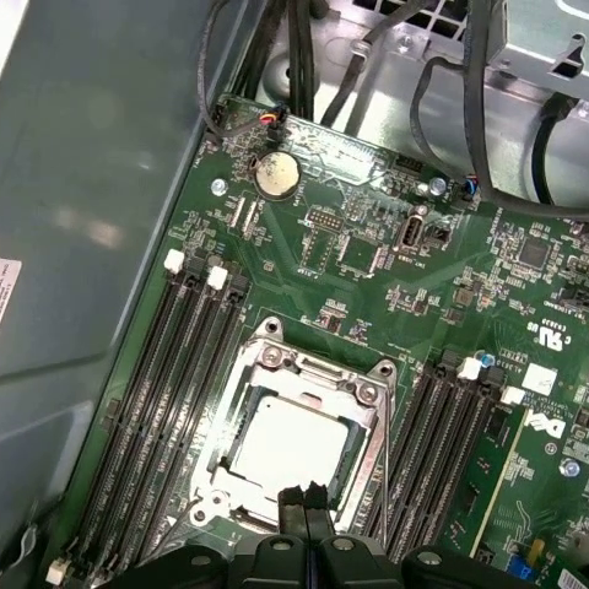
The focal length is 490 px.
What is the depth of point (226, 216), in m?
0.229
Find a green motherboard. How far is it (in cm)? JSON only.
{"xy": [500, 313], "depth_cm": 22.2}
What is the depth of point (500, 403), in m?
0.208
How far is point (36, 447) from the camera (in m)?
0.190
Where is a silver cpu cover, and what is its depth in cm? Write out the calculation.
Pixel: (300, 420)
Edge pixels: (264, 526), (324, 360)
Apparent size = sqrt((324 - 264)^2 + (526 - 360)^2) = 177 px
Physical size ≈ 8.0 cm
Depth = focal length * physical size / apparent size = 490 * 8.0 / 177 = 22.1 cm
